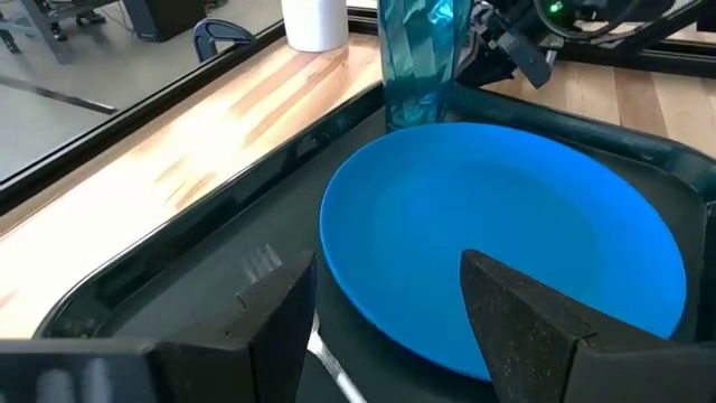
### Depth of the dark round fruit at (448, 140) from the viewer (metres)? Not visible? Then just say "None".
None

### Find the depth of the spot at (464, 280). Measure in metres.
~0.103 m

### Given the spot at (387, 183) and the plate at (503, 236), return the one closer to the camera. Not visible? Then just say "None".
The plate at (503, 236)

